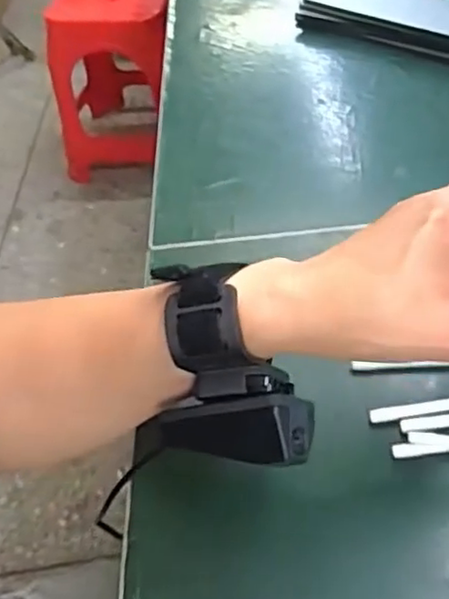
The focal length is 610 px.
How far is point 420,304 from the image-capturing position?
0.246 metres

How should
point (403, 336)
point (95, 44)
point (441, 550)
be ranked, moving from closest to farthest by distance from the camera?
point (403, 336) → point (441, 550) → point (95, 44)

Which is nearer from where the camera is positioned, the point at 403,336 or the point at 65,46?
the point at 403,336

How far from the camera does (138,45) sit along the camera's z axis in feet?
4.464

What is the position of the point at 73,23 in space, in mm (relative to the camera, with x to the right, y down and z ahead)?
(-327, -610, 1340)

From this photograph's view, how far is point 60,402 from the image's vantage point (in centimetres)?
32.6

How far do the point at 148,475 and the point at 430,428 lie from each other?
5.90 inches

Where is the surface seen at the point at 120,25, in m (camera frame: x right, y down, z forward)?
(-0.227, -0.610, 1.336)

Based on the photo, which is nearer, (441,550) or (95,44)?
(441,550)

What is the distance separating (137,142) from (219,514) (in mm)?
1362

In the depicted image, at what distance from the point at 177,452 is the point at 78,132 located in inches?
54.00

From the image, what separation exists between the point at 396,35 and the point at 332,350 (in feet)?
1.484

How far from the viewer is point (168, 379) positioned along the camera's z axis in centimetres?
31.0

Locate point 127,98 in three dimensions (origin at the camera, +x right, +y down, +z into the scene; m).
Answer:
(-0.285, -0.610, 1.840)

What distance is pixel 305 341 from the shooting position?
0.264 meters

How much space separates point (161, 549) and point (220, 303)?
5.10 inches

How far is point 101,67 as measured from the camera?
1737 mm

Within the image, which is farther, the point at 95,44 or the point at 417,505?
the point at 95,44

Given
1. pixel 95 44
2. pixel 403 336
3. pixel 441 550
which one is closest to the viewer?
pixel 403 336

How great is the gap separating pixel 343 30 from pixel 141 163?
105.1 centimetres

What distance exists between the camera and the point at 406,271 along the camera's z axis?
0.244m

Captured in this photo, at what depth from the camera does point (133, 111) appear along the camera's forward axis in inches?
70.16

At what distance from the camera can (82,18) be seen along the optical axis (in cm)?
134.3
